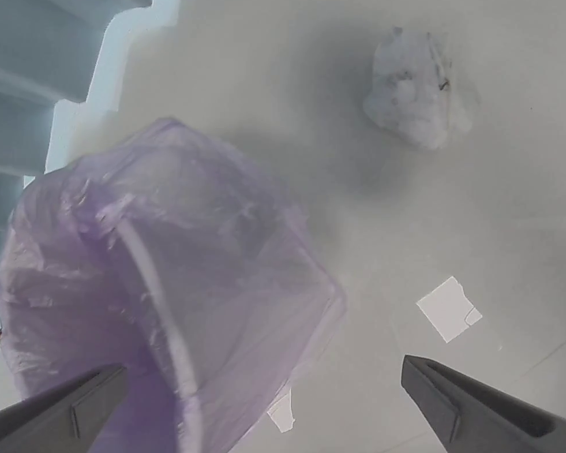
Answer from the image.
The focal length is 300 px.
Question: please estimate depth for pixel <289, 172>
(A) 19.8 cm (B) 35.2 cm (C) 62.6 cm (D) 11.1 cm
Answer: (B)

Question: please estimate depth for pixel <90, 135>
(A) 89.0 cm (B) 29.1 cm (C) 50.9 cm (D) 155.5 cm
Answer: (C)

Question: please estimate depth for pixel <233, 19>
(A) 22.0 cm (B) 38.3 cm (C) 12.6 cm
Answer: (B)

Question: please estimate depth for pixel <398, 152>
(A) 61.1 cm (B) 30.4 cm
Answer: (B)

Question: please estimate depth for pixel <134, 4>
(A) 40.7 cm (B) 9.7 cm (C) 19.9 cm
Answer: (A)

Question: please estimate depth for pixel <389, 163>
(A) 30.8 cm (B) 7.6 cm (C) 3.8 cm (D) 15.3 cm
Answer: (A)

